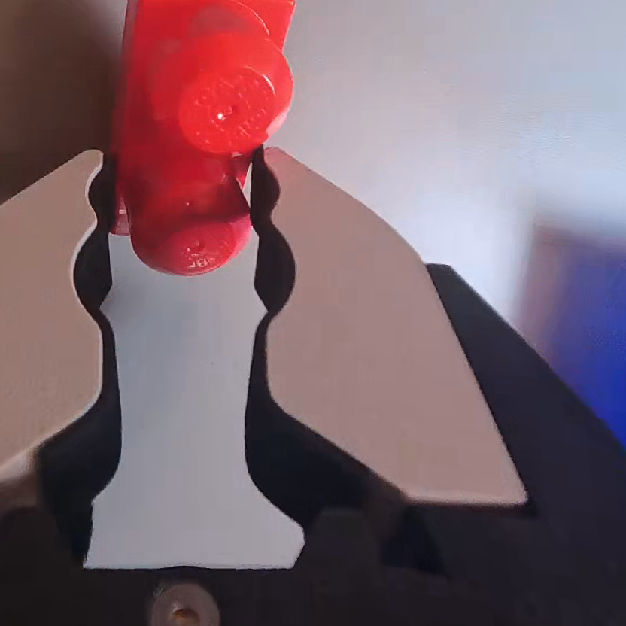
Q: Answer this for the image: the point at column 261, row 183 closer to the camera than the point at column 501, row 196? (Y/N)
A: Y
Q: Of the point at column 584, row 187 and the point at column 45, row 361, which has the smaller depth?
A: the point at column 45, row 361
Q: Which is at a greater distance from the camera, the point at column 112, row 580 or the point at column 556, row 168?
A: the point at column 556, row 168
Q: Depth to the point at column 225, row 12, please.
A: 106 millimetres
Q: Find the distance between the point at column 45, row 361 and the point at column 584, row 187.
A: 195 millimetres
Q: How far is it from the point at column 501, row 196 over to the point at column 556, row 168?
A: 22 millimetres
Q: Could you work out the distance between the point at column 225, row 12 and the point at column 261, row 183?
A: 34 millimetres
